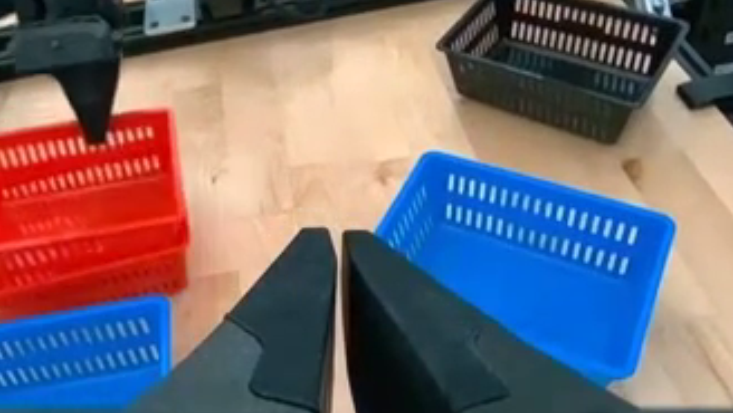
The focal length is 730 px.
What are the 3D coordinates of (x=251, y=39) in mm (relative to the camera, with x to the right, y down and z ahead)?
(-112, -162, 683)

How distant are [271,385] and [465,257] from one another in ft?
1.425

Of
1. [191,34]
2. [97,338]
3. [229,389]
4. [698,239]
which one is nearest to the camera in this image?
[229,389]

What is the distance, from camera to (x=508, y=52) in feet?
2.094

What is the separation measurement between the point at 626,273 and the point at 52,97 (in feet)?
1.648

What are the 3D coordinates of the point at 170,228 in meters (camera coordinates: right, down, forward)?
(-0.120, 0.014, 0.436)

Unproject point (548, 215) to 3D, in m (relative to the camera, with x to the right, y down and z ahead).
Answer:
(0.111, 0.004, 0.469)

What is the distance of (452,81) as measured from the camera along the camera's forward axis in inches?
24.24

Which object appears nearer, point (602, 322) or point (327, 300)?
point (327, 300)

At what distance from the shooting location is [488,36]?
0.627m

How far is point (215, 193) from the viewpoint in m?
0.546

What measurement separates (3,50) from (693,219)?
2.039 ft

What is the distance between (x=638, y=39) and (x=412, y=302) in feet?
1.838

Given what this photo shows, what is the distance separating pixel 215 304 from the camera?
47.8cm

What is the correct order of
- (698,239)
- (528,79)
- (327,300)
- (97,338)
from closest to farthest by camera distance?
1. (327,300)
2. (97,338)
3. (698,239)
4. (528,79)

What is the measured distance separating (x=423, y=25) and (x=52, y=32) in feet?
1.255

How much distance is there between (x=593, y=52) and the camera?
0.607 metres

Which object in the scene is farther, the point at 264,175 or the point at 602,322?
the point at 264,175

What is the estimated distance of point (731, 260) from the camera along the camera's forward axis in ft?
1.575

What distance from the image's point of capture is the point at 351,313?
0.318ft

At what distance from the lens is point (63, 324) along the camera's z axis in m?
0.407

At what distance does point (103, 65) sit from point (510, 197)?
0.272m

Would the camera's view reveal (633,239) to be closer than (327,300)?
No
